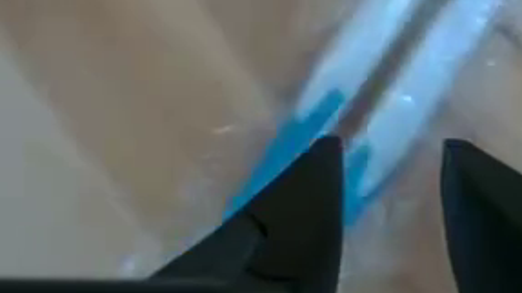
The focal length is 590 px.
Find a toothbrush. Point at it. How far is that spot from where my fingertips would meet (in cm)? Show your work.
Where the fingertips would meet: at (394, 161), depth: about 10.9 cm
Toothbrush: at (351, 57), depth: about 14.7 cm
Forward = object depth - fingertip depth = 14.7 - 10.9 = 3.8 cm
Right of the fingertips: about -0.7 cm
Down from the fingertips: about -1.9 cm
Total distance = sqrt(forward^2 + right^2 + down^2) = sqrt(3.8^2 + (-0.7)^2 + (-1.9)^2) = 4.3 cm
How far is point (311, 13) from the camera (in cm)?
15.0
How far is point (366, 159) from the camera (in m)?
0.148
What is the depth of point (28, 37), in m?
0.149
